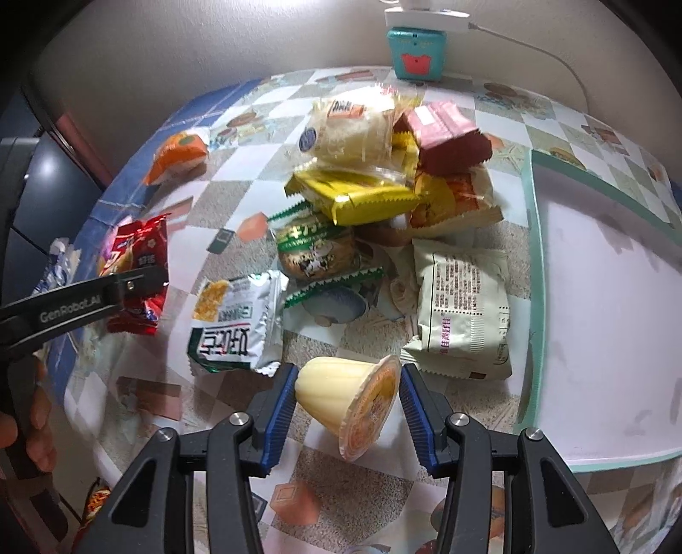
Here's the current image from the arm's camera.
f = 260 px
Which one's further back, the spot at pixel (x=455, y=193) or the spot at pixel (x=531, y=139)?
The spot at pixel (x=531, y=139) is further.
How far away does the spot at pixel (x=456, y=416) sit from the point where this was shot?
Somewhere near 2.9 inches.
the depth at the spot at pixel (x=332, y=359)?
It's roughly 4.4 inches from the lens.
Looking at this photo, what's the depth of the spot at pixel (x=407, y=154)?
6.2 inches or so.
